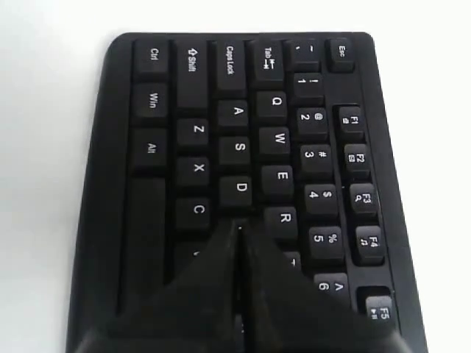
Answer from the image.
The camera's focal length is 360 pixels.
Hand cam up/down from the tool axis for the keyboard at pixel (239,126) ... Up
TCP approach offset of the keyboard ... 2.6 in
